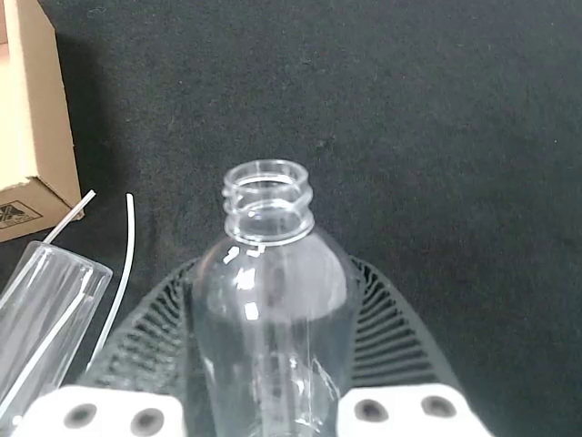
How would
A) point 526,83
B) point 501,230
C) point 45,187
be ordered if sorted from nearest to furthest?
point 45,187 → point 501,230 → point 526,83

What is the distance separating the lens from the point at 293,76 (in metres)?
0.276

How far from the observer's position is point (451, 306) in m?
0.217

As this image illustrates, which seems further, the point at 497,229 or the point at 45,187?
the point at 497,229

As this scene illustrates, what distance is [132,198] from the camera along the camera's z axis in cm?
24.4

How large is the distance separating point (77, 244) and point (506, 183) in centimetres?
25.0

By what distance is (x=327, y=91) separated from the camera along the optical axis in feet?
0.888

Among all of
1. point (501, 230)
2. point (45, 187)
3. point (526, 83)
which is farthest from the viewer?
point (526, 83)

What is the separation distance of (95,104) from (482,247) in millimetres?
253

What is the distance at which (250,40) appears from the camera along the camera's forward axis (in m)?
0.289

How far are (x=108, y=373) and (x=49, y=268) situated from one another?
14.8cm

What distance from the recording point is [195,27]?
11.64 inches

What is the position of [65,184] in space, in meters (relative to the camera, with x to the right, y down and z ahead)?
(-0.120, -0.016, 0.226)

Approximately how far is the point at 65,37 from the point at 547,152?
1.081ft

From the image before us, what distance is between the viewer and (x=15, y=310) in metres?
0.214

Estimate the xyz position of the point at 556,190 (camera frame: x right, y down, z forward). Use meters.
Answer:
(0.157, -0.013, 0.240)

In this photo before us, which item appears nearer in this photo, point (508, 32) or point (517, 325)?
point (517, 325)

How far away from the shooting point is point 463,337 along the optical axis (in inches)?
8.33

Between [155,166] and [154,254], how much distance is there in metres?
0.056

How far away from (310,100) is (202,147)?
7.6cm

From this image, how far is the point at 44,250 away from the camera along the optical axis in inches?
8.82

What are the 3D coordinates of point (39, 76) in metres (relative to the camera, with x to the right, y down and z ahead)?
(-0.141, -0.078, 0.236)
